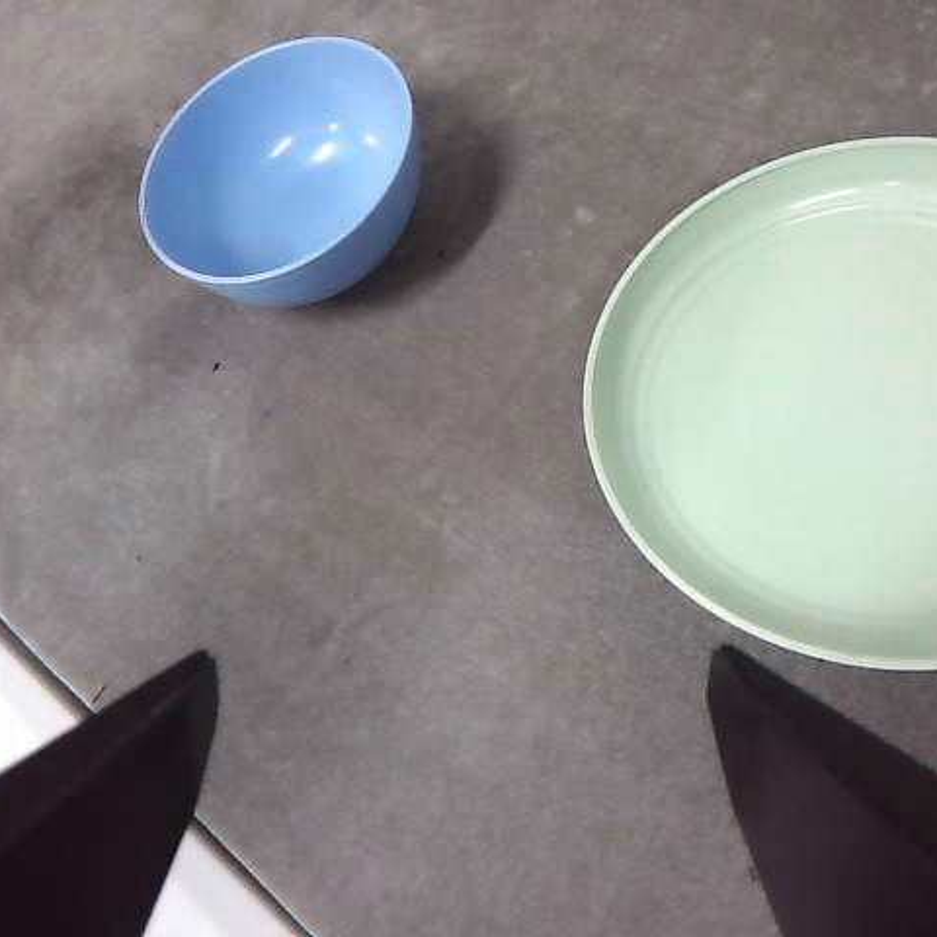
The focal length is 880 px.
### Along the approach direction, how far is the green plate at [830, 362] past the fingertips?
It's 22.0 cm.

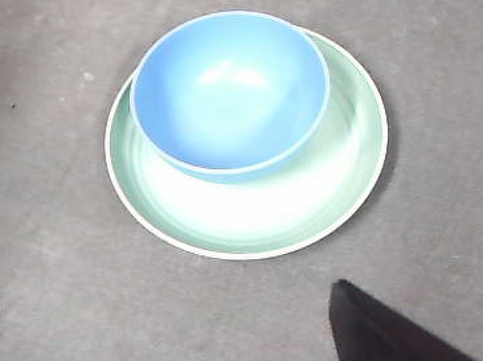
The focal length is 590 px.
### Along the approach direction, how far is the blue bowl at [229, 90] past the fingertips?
It's 36.2 cm.

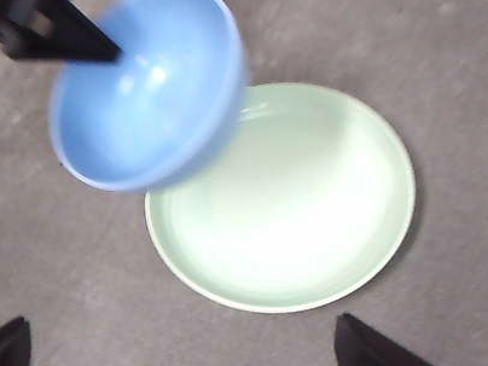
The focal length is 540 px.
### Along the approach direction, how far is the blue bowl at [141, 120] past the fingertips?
It's 29.2 cm.

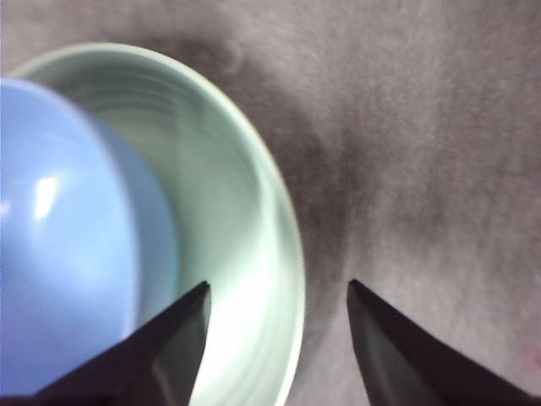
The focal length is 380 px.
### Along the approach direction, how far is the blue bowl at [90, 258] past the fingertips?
It's 7.1 cm.

